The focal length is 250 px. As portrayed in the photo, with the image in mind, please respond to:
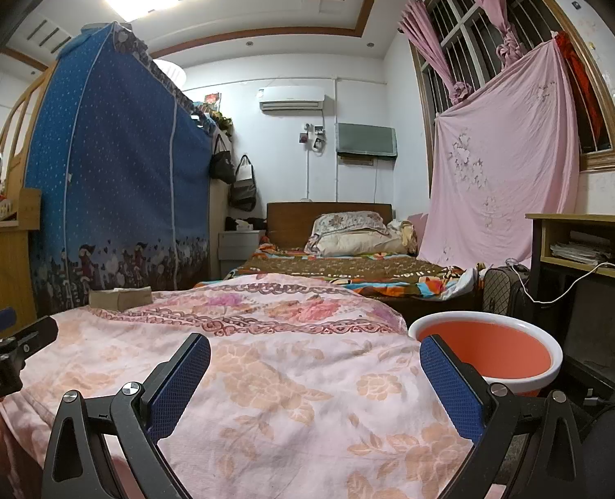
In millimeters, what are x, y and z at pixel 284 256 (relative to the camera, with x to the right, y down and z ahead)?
(-202, 58, 2266)

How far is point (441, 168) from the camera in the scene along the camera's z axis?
68.82 inches

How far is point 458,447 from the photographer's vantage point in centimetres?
9.8

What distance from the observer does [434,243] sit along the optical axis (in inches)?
71.57

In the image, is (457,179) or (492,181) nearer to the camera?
(492,181)

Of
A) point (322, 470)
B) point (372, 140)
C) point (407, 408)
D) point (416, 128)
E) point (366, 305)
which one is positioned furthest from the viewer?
point (372, 140)

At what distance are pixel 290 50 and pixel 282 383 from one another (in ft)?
12.36

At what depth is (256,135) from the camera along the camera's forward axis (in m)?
2.80

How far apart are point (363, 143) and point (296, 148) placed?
0.79 m

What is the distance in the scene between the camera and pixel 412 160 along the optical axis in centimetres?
233.3

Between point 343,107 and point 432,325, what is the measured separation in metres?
3.07

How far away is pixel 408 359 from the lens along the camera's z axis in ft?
0.67

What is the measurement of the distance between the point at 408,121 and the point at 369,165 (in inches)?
29.21

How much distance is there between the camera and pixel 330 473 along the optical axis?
0.10 m

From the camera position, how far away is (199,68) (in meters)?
2.71

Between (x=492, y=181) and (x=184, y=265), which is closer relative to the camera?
(x=492, y=181)

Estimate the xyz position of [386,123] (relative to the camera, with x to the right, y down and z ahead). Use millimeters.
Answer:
(984, -1611, 2808)

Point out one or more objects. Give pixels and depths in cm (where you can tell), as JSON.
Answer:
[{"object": "wooden desk", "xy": [589, 242]}, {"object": "dark bag", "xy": [502, 292], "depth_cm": 71.7}, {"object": "pink sheet", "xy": [502, 161], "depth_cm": 103.9}]
